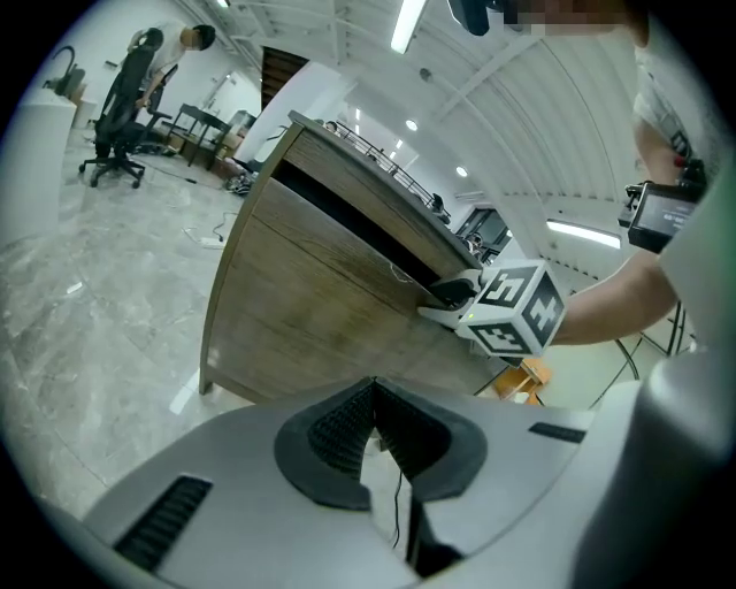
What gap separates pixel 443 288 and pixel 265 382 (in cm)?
45.7

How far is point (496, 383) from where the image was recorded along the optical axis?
8.543ft

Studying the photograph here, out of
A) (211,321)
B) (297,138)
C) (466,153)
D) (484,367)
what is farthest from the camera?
(466,153)

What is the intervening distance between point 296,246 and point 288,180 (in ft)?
0.32

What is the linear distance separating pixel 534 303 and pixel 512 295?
2.1 cm

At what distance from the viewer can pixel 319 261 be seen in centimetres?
26.0

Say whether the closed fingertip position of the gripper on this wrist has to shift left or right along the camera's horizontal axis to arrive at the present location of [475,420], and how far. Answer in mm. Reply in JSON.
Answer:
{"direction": "right", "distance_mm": 31}

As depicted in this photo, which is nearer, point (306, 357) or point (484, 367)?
point (306, 357)

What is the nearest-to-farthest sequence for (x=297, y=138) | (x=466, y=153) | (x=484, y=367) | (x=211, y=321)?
1. (x=297, y=138)
2. (x=211, y=321)
3. (x=484, y=367)
4. (x=466, y=153)

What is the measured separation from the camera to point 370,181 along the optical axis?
0.22m

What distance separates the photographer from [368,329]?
32.5cm

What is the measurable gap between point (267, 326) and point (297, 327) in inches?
2.34

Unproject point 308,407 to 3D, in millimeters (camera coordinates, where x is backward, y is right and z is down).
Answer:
(-63, -27, 49)

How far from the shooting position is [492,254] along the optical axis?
4.84m

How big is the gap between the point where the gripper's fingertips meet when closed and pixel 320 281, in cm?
20.1

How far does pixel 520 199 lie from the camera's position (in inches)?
92.31

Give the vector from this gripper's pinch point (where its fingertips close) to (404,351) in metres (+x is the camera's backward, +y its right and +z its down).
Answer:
(-0.250, 0.062, 0.074)

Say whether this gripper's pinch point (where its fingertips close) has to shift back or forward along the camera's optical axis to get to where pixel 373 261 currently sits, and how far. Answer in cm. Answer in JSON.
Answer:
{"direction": "forward", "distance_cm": 16.0}

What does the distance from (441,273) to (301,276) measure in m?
0.23

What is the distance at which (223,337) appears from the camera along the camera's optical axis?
0.977 feet

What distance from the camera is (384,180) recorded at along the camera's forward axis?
0.22 metres

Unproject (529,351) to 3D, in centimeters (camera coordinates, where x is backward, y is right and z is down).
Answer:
(-12.1, 14.3, 5.4)

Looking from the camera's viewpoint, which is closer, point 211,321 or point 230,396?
point 211,321

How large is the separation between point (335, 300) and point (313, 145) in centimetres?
23.9

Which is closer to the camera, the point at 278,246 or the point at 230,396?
the point at 278,246

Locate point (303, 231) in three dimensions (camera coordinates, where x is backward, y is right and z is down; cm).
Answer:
(-23.7, -10.1, -8.9)

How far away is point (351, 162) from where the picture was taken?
20.4 centimetres
